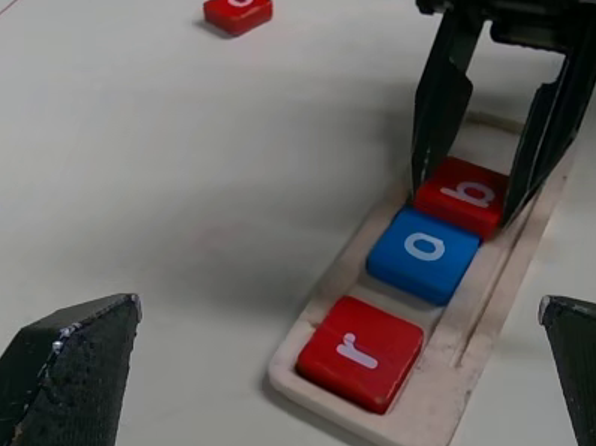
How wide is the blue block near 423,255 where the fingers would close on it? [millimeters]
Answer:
33
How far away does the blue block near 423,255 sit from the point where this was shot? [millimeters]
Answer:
221
